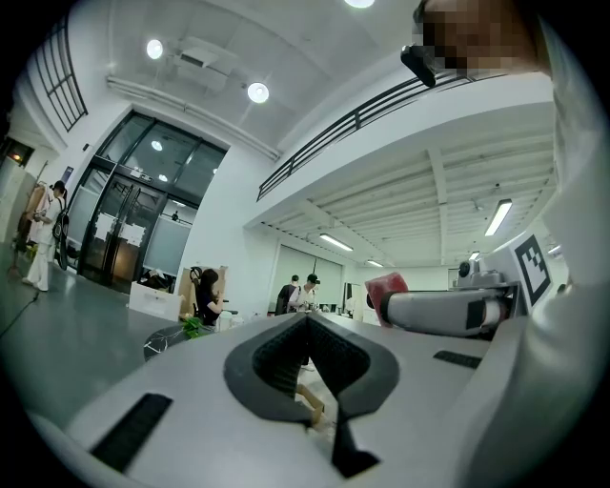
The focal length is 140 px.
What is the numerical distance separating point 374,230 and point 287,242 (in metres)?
2.60

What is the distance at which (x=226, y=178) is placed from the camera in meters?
3.46

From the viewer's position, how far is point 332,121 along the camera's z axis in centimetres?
243.8

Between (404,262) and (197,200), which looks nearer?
(197,200)

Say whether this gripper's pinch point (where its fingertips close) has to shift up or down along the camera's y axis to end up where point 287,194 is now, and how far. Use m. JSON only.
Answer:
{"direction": "up", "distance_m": 0.781}

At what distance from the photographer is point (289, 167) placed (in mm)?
2827

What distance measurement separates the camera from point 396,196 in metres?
1.91

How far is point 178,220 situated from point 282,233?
2933 mm

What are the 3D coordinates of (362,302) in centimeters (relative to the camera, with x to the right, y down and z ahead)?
(257.7, 266.7, 585.2)

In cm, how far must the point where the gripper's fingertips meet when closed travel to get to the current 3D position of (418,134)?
147.3

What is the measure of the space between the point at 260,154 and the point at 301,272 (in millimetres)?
4212

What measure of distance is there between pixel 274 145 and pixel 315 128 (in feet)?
5.28

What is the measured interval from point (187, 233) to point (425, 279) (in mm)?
7892

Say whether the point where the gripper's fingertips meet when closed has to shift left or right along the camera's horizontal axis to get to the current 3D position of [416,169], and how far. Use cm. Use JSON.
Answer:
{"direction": "right", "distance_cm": 133.9}

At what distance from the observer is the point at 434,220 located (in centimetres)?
216.2

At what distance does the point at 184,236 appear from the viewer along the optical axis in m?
2.93

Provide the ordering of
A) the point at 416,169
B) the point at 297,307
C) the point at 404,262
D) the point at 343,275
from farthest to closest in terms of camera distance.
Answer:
1. the point at 343,275
2. the point at 404,262
3. the point at 297,307
4. the point at 416,169

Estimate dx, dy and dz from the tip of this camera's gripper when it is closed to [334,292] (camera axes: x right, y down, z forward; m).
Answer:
(1.264, 2.086, 5.836)

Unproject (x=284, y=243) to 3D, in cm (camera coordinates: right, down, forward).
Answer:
(-63.2, 2.5, 447.7)

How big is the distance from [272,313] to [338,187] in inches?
150.59

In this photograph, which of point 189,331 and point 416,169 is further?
point 416,169

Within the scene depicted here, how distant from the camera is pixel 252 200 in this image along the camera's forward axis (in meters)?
3.91

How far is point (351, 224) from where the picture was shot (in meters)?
3.10

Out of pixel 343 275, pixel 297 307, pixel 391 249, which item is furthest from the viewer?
pixel 343 275

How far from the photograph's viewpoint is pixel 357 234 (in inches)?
138.54

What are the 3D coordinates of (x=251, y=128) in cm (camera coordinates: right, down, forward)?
(-165.4, -355.6, 360.2)
